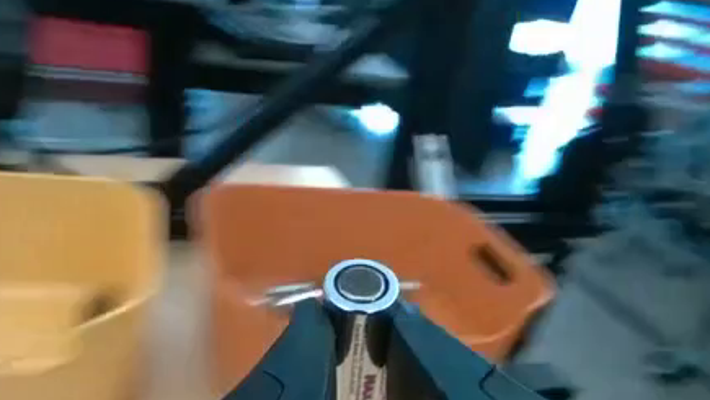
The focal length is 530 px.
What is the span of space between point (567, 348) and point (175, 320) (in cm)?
173.5

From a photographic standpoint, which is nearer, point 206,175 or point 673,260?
point 206,175

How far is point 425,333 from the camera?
0.086m

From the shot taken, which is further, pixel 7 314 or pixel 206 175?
pixel 206 175

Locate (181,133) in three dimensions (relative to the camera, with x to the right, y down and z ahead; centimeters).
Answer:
(-28.6, -11.0, 86.3)

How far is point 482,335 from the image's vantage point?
1.150 feet

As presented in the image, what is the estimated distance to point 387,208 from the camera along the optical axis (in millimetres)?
405

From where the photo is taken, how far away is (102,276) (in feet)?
1.081

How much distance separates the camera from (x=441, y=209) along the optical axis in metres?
0.406

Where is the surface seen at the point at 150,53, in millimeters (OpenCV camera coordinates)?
(-312, -223, 799)

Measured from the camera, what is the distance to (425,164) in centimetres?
46.8

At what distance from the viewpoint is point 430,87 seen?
0.463 metres

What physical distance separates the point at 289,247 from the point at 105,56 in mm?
596

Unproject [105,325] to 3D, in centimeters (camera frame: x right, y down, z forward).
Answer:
(-11.1, 5.6, 22.4)

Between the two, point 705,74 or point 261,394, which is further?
point 705,74

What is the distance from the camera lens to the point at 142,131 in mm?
852

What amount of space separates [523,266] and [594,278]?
7.283ft

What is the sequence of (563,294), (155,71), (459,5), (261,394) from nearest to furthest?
(261,394) → (459,5) → (155,71) → (563,294)

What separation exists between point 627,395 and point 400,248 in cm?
156.7

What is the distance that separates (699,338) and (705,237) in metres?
1.261

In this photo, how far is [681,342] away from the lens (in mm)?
1981

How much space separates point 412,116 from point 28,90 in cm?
30.0

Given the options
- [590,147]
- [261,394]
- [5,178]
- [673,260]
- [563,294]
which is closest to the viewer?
[261,394]
